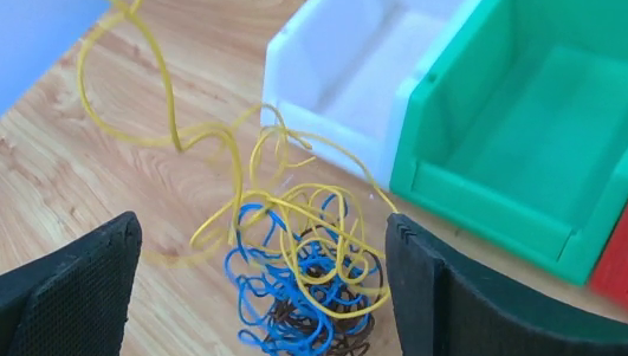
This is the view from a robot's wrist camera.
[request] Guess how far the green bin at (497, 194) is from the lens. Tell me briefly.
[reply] Maybe 291 millimetres.
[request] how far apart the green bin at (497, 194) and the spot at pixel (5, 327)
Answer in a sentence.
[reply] That's roughly 263 millimetres.
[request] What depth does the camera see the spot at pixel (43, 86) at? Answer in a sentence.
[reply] That's 581 millimetres.
